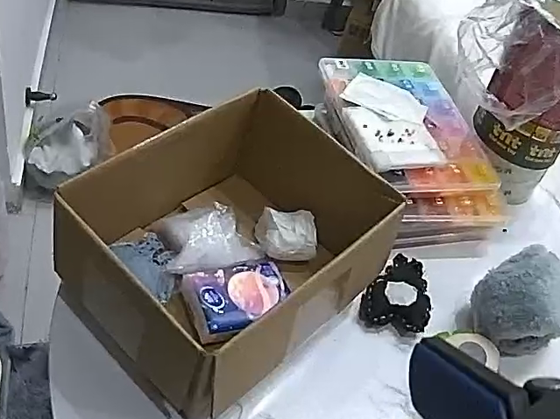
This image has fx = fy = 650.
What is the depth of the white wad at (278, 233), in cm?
51.4
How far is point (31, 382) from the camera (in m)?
1.14
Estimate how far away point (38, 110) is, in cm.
155.4
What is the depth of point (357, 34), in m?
1.82
